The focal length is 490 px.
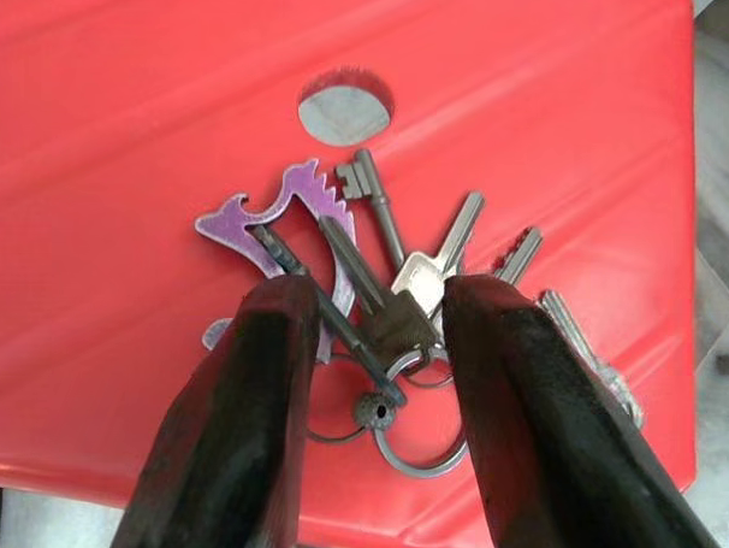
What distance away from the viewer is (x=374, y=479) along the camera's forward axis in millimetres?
129

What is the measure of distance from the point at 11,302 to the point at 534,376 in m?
0.131

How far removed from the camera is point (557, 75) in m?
0.174

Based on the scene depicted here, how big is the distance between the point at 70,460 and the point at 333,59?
140 mm

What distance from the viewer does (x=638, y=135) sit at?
0.176 m

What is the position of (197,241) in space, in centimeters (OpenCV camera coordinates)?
(-4.8, -0.9, 13.8)

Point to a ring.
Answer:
[425,454]

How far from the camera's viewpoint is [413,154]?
0.515 feet

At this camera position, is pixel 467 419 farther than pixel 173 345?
No

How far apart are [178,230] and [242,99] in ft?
0.153

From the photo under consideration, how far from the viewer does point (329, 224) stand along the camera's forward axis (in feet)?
0.453

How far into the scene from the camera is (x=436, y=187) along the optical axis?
0.156 metres

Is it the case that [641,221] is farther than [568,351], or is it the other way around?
[641,221]

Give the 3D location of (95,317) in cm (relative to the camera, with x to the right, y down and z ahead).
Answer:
(-7.2, 1.2, 12.8)

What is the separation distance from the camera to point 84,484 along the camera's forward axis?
12.0 centimetres

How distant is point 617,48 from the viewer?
0.595 ft

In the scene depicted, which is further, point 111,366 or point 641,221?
point 641,221
